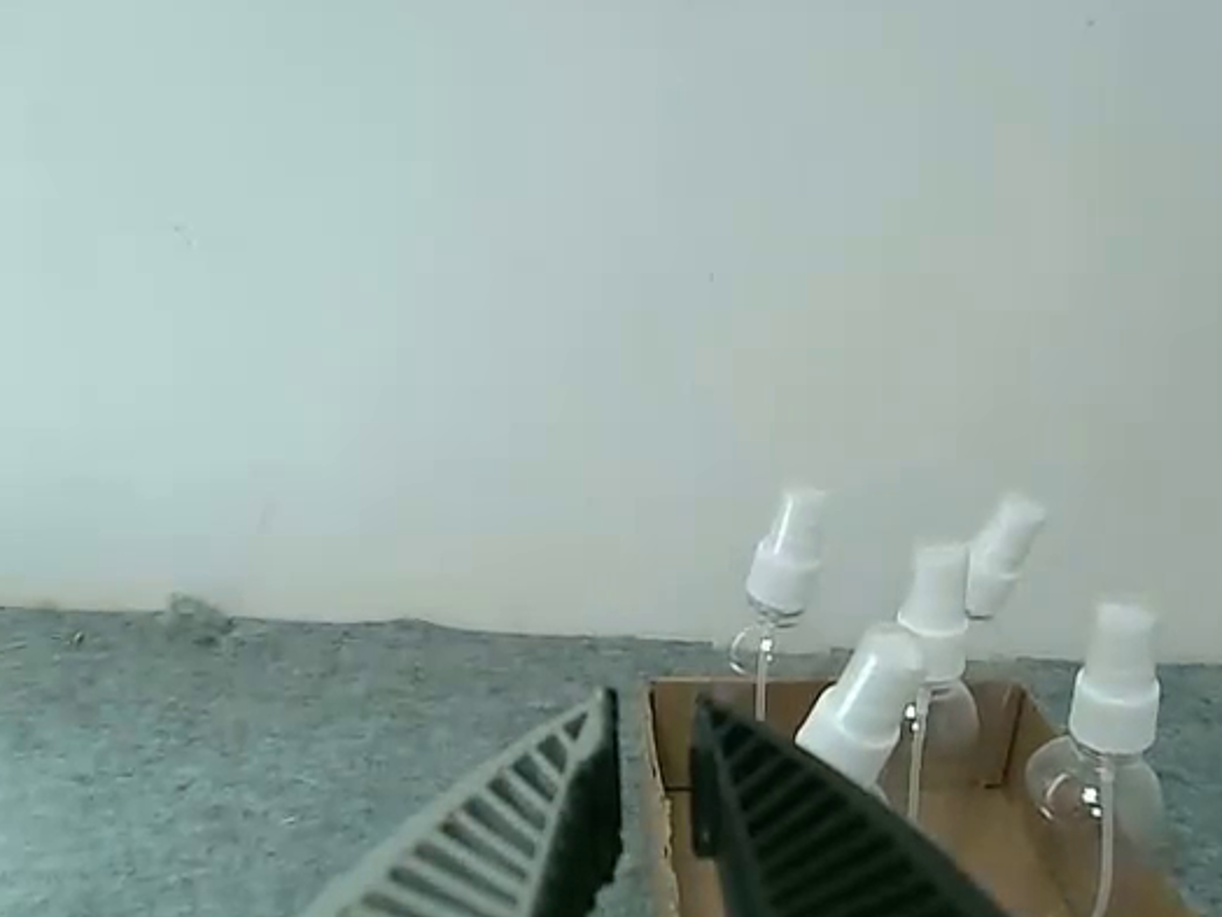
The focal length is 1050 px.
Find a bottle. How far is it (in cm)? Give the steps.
Position in the image: (787, 558)
Endpoints: (747, 592), (803, 609)
Size in the image = √((803 - 747)² + (609 - 592)²) = 59 px
Physical size ≈ 2.1 cm
Distance from the camera = focal length × physical size / size in the image = 1050 × 2.1 / 59 = 37.4 cm
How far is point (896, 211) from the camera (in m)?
0.497
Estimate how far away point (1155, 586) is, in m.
0.591
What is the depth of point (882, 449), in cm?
54.9
